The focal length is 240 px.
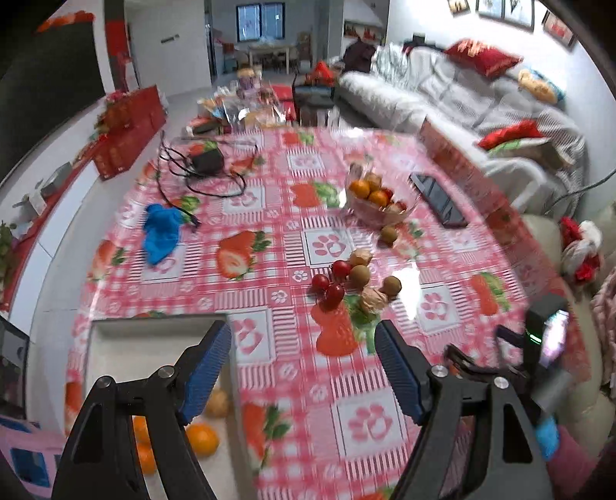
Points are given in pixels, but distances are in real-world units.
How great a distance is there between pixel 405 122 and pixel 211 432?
1649 mm

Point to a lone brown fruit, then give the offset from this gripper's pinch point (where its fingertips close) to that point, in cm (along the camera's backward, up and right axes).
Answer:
(388,234), offset (-20.4, 7.7, 12.9)

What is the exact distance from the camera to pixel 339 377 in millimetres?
233

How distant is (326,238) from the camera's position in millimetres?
350

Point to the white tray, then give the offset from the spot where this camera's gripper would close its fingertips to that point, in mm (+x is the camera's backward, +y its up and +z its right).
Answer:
[154, 331], offset (-113, -51, -183)

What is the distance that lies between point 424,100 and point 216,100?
1570 mm

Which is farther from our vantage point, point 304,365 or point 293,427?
point 304,365

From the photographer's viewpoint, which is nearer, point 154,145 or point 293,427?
point 293,427

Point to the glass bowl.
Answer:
(379, 210)

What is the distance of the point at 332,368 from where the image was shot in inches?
9.42

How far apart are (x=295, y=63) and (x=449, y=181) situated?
576.2 centimetres

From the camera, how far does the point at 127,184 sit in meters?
1.398

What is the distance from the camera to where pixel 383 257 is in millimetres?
330

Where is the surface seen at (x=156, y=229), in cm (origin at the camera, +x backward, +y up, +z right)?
(-34.2, 5.6, -24.5)

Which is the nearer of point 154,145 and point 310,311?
point 310,311

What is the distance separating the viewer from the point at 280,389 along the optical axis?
0.735 ft

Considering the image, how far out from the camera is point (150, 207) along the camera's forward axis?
1.186ft

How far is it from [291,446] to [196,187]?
0.461 meters

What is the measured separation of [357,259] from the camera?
0.992 ft

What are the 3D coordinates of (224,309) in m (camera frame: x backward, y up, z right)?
(-0.278, -0.058, -0.096)
